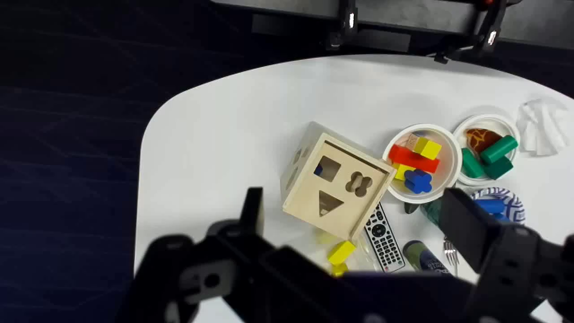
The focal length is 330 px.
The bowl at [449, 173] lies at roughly 633 millimeters from the camera.
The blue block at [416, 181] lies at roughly 632 millimeters from the camera.
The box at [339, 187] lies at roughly 542 millimeters from the camera.
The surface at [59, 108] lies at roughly 1309 millimeters from the camera.
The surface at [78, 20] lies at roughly 1235 millimeters from the camera.
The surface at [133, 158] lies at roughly 1377 millimeters from the camera.
